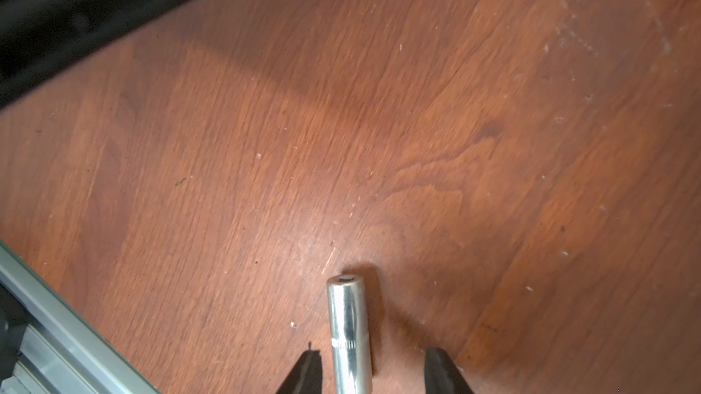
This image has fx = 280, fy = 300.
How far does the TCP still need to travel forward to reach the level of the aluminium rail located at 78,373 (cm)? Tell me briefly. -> The aluminium rail located at 78,373: 5.7 cm.
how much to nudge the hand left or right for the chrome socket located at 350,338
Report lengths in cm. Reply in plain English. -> For the chrome socket located at 350,338: 1.2 cm to the left.
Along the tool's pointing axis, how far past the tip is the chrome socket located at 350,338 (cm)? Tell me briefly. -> That'd be 2.0 cm.
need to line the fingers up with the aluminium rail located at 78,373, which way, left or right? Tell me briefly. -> The answer is left.
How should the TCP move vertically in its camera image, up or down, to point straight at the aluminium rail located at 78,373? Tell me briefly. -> Down.
